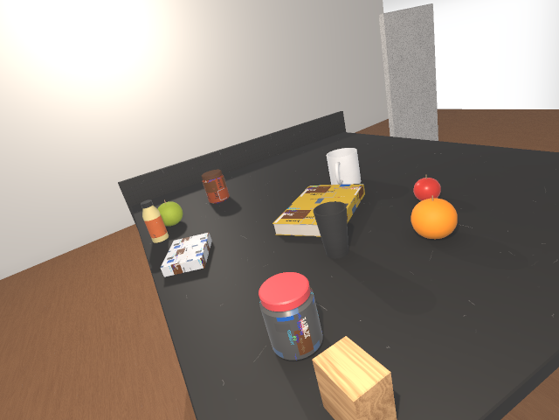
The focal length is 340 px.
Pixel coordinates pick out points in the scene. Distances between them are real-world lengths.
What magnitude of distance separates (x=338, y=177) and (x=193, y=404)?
69.2 cm

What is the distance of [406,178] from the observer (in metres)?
0.980

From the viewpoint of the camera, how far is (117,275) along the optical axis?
2.588m

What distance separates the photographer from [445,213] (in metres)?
0.626

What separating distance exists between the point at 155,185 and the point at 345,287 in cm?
101.9

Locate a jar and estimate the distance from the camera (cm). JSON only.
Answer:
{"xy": [215, 186], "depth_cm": 112.1}

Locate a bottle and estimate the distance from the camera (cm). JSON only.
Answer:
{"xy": [154, 221], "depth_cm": 93.4}

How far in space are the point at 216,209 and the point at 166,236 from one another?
0.632 feet

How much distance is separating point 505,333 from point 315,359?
262 millimetres

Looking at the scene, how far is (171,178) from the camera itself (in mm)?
1391

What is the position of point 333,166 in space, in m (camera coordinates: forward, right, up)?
(1.005, 0.160, 0.128)

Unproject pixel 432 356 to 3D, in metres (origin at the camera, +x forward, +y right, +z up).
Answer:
(0.430, 0.195, -0.186)

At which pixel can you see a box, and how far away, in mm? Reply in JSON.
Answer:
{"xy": [187, 255], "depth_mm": 785}

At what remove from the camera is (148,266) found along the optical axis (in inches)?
102.69

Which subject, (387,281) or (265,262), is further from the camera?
(265,262)

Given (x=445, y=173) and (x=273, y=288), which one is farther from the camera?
(x=445, y=173)

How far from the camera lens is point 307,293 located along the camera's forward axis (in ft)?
1.475

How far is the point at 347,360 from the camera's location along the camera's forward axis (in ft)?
1.175

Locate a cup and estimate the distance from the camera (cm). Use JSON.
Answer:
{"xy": [333, 227], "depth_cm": 64.6}

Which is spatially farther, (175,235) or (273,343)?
(175,235)

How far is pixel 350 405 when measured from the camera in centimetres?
32.5
